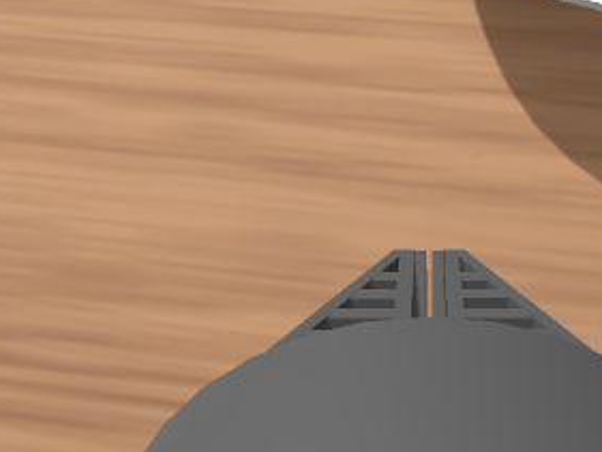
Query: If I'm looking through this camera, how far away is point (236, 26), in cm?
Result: The z-distance from the camera to point (236, 26) is 24.3cm.
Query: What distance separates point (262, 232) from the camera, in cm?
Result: In camera coordinates, point (262, 232) has a depth of 23.2cm.
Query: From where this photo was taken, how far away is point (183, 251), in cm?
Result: Looking through the camera, point (183, 251) is about 23.8cm away.
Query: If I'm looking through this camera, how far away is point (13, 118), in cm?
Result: Point (13, 118) lies at roughly 25.9cm from the camera.
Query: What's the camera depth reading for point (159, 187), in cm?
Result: The distance from the camera to point (159, 187) is 24.3cm.
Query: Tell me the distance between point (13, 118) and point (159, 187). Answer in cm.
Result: The vector from point (13, 118) to point (159, 187) has a length of 6.1cm.
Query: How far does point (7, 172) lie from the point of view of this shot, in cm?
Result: The distance between the lens and point (7, 172) is 25.7cm.
